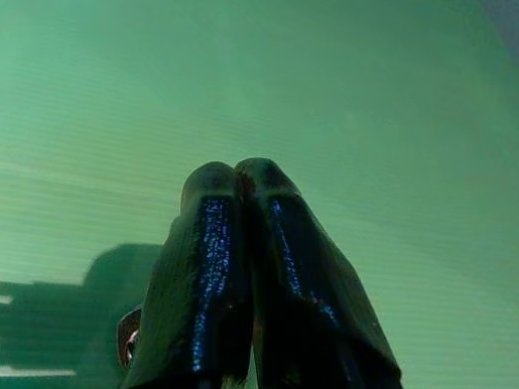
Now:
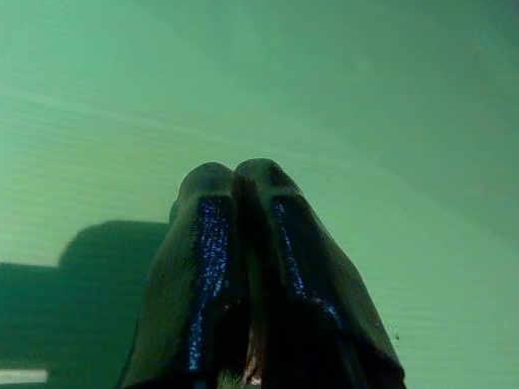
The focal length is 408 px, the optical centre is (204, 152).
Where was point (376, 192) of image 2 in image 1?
[359, 261]
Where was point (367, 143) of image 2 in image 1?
[351, 209]
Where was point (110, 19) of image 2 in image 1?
[104, 104]
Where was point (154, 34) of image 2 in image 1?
[146, 115]
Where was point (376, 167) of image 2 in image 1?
[359, 234]
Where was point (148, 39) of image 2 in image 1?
[140, 121]
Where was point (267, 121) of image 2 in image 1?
hidden
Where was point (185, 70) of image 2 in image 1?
[176, 149]
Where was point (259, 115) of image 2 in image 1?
hidden
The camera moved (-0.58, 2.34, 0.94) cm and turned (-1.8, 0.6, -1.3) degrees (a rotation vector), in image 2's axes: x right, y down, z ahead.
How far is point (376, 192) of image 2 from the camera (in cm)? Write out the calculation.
In image 1: (359, 261)
Lens distortion: small
With the camera's turn undone = (359, 261) rotated by (1.8, -0.6, 1.3) degrees = (351, 250)
Disparity in y = 250 - 192 = 58 px
Pixels from centre = 250 - 152 = 98 px
Depth = (focal length * move down - pixels from centre * move ahead) / disparity = (408 * 2.34 - 98 * 0.94) / 58 = (954.72 - 92.12) / 58 = 862.6 / 58 = 14.9 cm
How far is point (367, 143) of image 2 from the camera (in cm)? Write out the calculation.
In image 1: (351, 209)
Lens distortion: small
With the camera's turn undone = (351, 209) rotated by (1.8, -0.6, 1.3) degrees = (344, 199)
Disparity in y = 199 - 143 = 56 px
Pixels from centre = 199 - 152 = 47 px
Depth = (focal length * move down - pixels from centre * move ahead) / disparity = (408 * 2.34 - 47 * 0.94) / 56 = (954.72 - 44.18) / 56 = 910.54 / 56 = 16.3 cm
